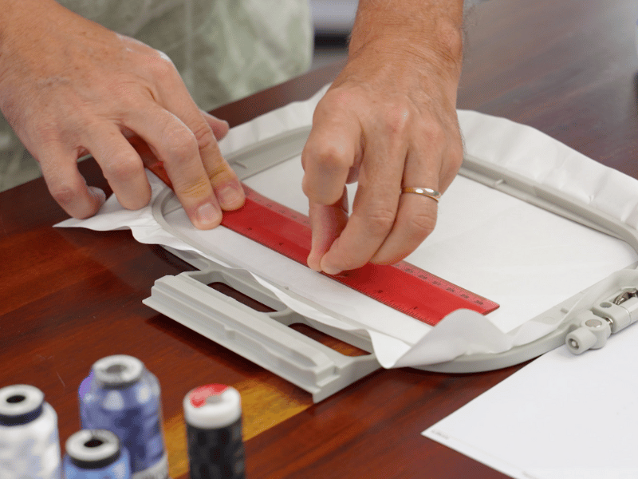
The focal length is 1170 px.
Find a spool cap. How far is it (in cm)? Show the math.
Pixel: (212, 406)
Endpoints: (184, 409), (241, 402)
Apparent size = √((241 - 184)² + (409 - 402)²) = 57 px
Physical size ≈ 2.5 cm
Depth = focal length · physical size / apparent size = 1170 · 2.5 / 57 = 51.3 cm
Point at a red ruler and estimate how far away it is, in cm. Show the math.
Pixel: (366, 279)
Endpoints: (151, 168), (488, 312)
Apparent size = √((488 - 151)² + (312 - 168)²) = 366 px
Physical size ≈ 22.5 cm
Depth = focal length · physical size / apparent size = 1170 · 22.5 / 366 = 71.9 cm
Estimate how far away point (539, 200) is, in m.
0.794
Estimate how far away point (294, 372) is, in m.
0.631
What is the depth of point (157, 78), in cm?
80.3
